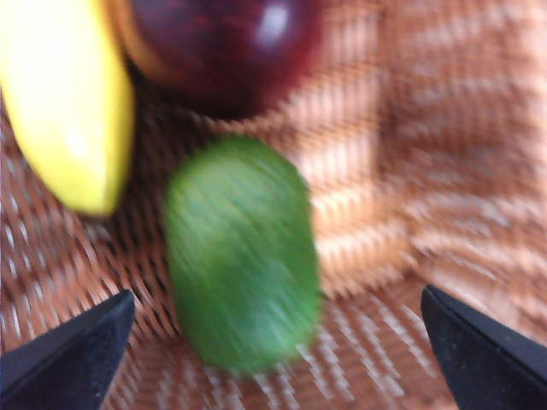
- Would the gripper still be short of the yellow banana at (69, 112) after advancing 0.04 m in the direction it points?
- No
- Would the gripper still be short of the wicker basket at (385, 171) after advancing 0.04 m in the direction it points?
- Yes
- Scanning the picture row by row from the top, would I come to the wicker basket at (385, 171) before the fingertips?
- Yes
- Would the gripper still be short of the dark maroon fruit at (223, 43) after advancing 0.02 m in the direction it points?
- No
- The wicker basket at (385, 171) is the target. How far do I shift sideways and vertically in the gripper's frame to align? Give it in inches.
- Right by 1.9 in / up by 0.9 in
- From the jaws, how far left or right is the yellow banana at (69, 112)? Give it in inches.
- Left by 2.6 in
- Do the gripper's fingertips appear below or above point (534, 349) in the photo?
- Above
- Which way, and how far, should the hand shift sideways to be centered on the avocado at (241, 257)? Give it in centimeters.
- Left by 1.3 cm
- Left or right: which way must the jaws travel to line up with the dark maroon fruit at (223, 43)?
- Left
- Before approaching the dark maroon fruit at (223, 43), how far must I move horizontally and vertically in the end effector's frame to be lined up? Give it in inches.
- Left by 0.6 in / up by 3.0 in
